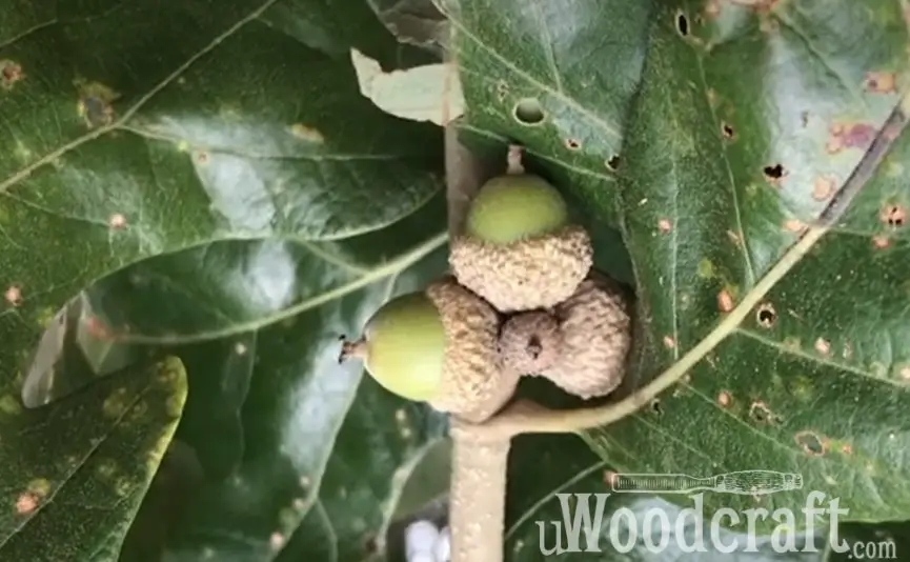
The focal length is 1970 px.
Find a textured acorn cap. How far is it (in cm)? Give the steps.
Position in the image: (524, 268)
Edges: (453, 273), (591, 263)
Size in the image = sqrt((591 - 453)^2 + (273 - 263)^2) = 138 px
Real size ≈ 1.6 cm
Distance from the camera = focal length * real size / size in the image = 1970 * 1.6 / 138 = 22.8 cm
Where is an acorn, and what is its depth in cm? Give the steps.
Position in the image: (438, 352)
Edges: (368, 320), (516, 385)
Size in the image = sqrt((516 - 368)^2 + (385 - 320)^2) = 162 px
Real size ≈ 1.9 cm
Distance from the camera = focal length * real size / size in the image = 1970 * 1.9 / 162 = 23.1 cm
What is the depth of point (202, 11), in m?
0.24
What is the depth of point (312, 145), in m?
0.24
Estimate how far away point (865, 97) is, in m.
0.20
